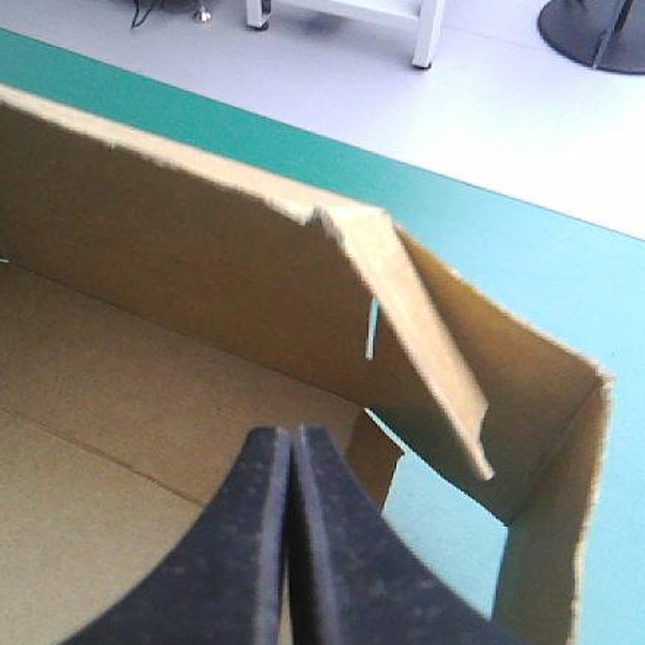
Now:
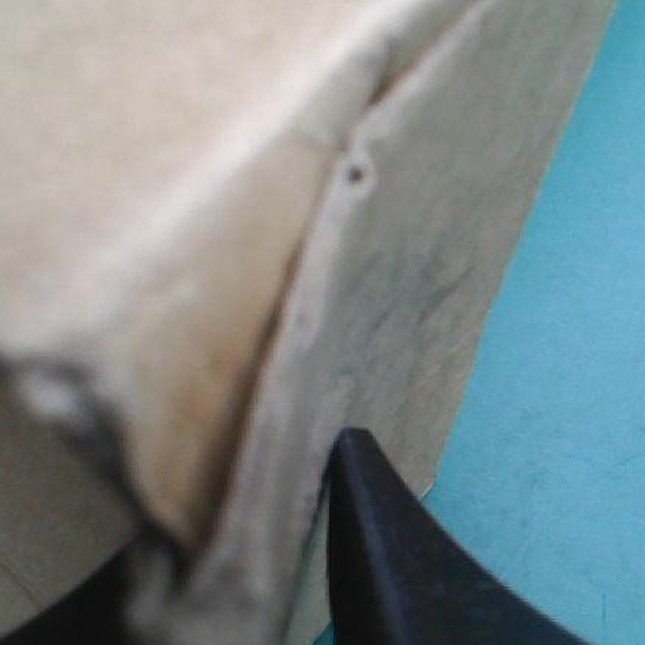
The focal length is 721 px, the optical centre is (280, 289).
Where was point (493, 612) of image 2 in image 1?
on the gripper
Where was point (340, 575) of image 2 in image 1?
on the gripper
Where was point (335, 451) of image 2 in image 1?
on the gripper
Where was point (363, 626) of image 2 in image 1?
on the gripper
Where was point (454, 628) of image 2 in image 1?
on the gripper
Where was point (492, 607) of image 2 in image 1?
on the gripper
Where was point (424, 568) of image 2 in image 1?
on the gripper
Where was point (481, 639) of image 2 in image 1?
on the gripper
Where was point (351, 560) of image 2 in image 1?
on the gripper
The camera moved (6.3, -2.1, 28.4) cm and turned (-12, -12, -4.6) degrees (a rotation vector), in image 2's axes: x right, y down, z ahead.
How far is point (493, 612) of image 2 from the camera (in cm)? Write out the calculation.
Match in image 1: it moves with the camera, so can't triangulate
Estimated depth ≈ 7.0 cm
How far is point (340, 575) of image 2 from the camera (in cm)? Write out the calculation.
Match in image 1: it moves with the camera, so can't triangulate
Estimated depth ≈ 10.2 cm
